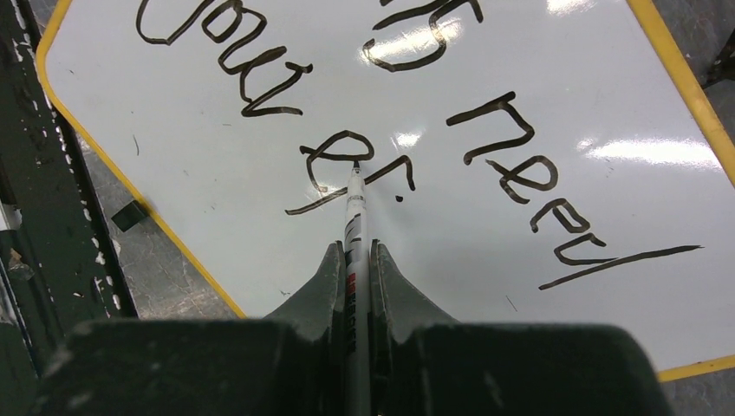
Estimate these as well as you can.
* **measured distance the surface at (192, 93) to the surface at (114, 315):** 0.18 m
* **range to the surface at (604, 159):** 0.16 m
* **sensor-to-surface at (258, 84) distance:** 0.19 m
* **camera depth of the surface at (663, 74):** 0.14 m
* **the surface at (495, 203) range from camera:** 0.18 m
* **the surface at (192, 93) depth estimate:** 0.21 m
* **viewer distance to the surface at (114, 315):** 0.27 m
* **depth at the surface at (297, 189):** 0.21 m
